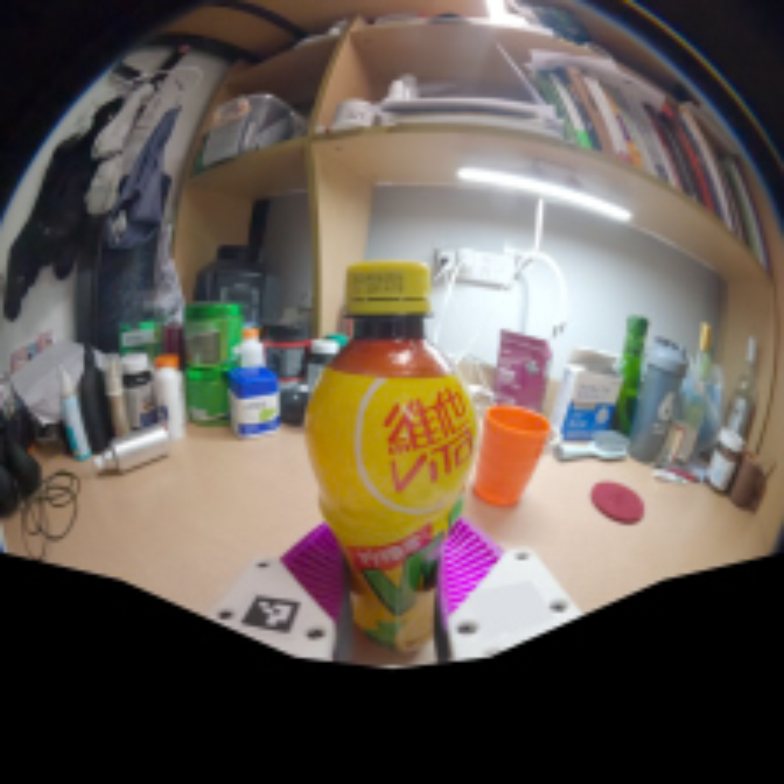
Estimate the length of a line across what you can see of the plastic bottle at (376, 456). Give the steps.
Physical span: about 4.7 cm
Edge pixels: (309, 456), (474, 456)
Span in pixels = 474 - 309 = 165 px
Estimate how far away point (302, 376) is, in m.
0.531
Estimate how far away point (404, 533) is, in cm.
8.6
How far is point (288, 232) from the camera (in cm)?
80.1
